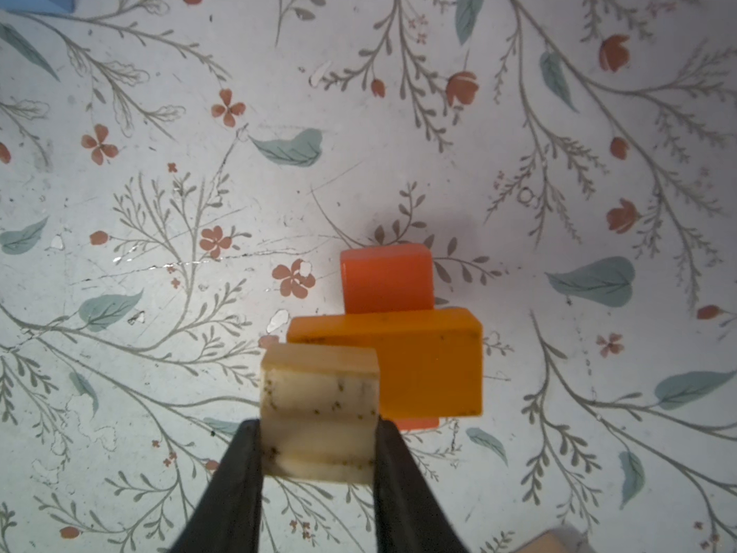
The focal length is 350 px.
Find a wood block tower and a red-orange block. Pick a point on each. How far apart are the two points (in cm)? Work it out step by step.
Wood block tower: at (445, 332), depth ≈ 10.1 cm
Red-orange block: at (388, 281), depth ≈ 11.4 cm
Gap in the image plane ≈ 1.9 cm
Depth gap = 11.4 − 10.1 = 1.3 cm
Distance = √(gap in the image plane² + depth gap²) = √(1.9² + 1.3²) = 2.3 cm
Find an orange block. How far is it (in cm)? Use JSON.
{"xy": [428, 370], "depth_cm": 10.3}
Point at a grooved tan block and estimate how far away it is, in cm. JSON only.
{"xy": [320, 397], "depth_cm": 8.9}
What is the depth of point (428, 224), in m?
0.14
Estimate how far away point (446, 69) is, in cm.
12.9
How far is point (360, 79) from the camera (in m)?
0.13
